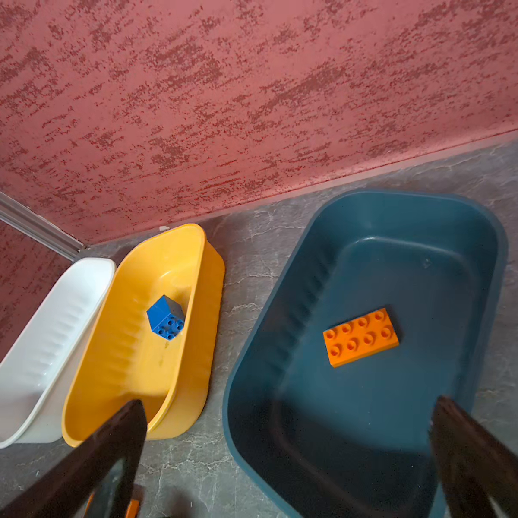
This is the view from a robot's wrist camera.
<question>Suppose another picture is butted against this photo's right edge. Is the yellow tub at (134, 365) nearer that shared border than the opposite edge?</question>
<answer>No</answer>
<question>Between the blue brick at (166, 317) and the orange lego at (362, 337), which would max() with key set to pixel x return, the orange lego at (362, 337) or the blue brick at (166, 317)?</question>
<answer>The orange lego</answer>
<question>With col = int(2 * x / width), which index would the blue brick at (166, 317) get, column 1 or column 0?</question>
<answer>Column 0</answer>
